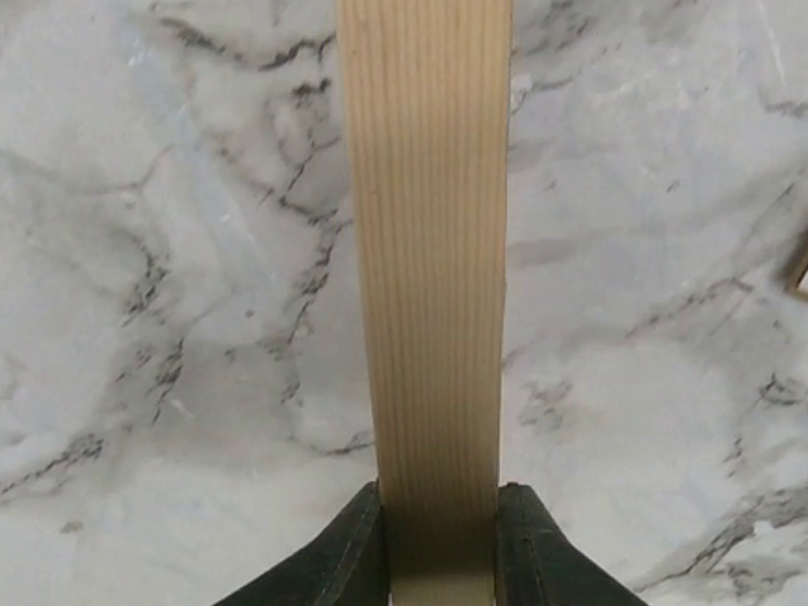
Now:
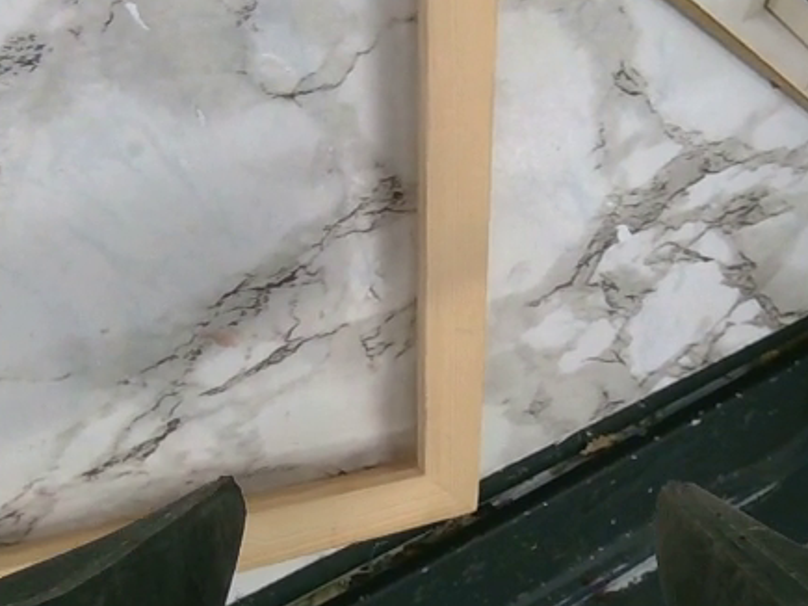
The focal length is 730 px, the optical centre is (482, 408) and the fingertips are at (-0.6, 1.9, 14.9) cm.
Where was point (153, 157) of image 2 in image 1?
[212, 506]
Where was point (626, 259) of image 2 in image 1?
[765, 549]
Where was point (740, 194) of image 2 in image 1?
out of view
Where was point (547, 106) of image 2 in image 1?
[660, 427]
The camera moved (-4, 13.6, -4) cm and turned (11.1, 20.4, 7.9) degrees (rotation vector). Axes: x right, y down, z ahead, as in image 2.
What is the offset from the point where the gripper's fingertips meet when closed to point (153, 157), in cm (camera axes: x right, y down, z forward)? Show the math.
Same point in image 1: (212, 506)
Lens distortion: small
Without the rotation = (212, 506) rotated by (-11.1, -20.4, -7.9) degrees = (-141, 770)
Disparity in y = 770 - 157 = 613 px
Pixels from centre = 770 - 408 = 362 px
Depth = (focal length * move down - pixels from centre * move ahead) / disparity = (730 * 13.6 - 362 * (-4)) / 613 = (9928 - (-1448)) / 613 = 11376 / 613 = 18.6 cm
Right of the camera: about -8.5 cm
Down from the camera: about -6.5 cm
Offset = (right, down, depth) - fingertips = (-8.5, -6.5, 18.6) - (-0.6, 1.9, 14.9) = (-7.9, -8.4, 3.7) cm
Between the fingers? no
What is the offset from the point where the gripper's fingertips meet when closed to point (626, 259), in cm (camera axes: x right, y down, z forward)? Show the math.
Same point in image 1: (765, 549)
Lens distortion: small
Without the rotation = (765, 549) rotated by (-11.1, -20.4, -7.9) degrees = (525, 665)
Disparity in y = 665 - 259 = 406 px
Pixels from centre = 665 - 408 = 257 px
Depth = (focal length * move down - pixels from centre * move ahead) / disparity = (730 * 13.6 - 257 * (-4)) / 406 = (9928 - (-1028)) / 406 = 10956 / 406 = 27.0 cm
Right of the camera = (x - centre x) * depth / focal length = (626 - 482) * 27.0 / 730 = 5.3 cm
Down from the camera = (y - centre y) * depth / focal length = (259 - 408) * 27.0 / 730 = -5.5 cm
Offset = (right, down, depth) - fingertips = (5.3, -5.5, 27.0) - (-0.6, 1.9, 14.9) = (5.9, -7.4, 12.1) cm
Between the fingers? no
